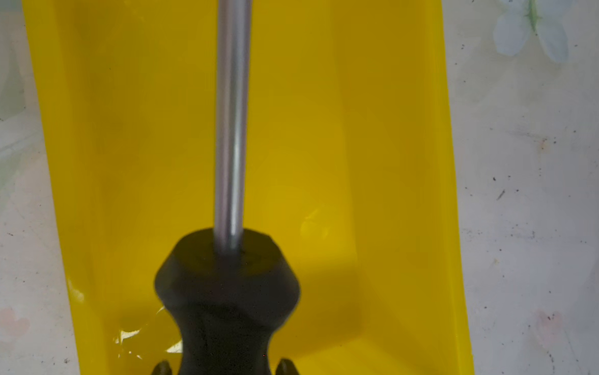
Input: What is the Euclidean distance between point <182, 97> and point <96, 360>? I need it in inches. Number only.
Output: 5.3
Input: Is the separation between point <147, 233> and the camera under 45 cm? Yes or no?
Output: yes
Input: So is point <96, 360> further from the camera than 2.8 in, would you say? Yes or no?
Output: yes
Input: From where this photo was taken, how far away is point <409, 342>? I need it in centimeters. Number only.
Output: 22.2
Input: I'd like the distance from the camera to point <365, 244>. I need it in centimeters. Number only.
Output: 24.1
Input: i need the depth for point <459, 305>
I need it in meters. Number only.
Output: 0.199
